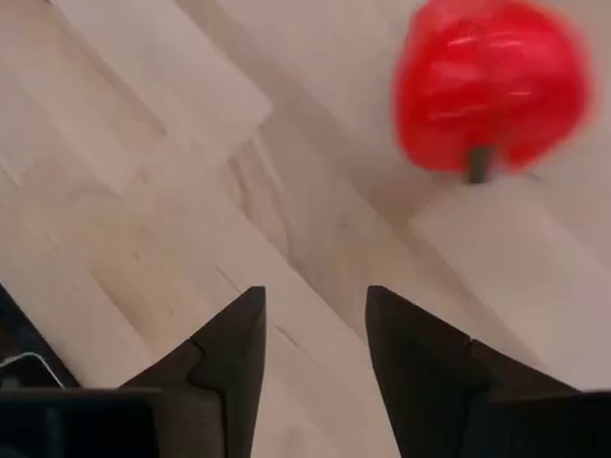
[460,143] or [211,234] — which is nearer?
[460,143]

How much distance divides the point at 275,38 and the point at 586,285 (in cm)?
15.9

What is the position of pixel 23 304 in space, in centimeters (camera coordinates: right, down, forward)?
(-16.5, 4.4, 23.1)

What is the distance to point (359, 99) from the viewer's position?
173 millimetres

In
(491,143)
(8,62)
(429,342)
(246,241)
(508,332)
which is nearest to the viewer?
(429,342)

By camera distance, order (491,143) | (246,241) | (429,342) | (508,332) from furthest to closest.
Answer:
(246,241)
(508,332)
(491,143)
(429,342)

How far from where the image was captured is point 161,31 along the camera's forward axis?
0.633ft

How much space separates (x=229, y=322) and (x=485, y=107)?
92mm

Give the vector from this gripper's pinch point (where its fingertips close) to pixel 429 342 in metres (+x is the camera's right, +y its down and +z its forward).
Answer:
(0.017, 0.001, -0.034)

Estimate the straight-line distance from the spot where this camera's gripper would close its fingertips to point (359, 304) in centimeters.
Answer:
7.5

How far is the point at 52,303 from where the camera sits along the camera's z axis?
226 millimetres

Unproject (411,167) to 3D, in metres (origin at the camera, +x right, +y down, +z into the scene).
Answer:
(0.043, -0.025, 0.170)

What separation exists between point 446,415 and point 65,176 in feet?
0.720

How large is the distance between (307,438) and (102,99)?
0.195 metres

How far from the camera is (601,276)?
15.7 cm

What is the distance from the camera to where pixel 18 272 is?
0.755 feet

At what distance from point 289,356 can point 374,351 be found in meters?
0.099

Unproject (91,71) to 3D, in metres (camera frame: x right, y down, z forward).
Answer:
(-0.109, -0.080, 0.205)

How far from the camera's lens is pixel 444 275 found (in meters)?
0.171

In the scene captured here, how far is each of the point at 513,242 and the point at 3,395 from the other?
0.168 m

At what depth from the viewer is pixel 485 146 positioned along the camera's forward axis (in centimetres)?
12.5

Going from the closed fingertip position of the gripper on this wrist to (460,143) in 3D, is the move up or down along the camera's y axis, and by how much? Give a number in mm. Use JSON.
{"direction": "up", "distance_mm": 45}

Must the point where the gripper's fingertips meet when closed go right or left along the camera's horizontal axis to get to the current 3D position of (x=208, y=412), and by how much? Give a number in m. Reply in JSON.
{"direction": "left", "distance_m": 0.017}

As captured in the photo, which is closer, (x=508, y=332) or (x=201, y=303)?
(x=508, y=332)

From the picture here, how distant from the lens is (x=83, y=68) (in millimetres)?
206

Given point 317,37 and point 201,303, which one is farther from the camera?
point 201,303

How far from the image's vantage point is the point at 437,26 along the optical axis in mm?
127
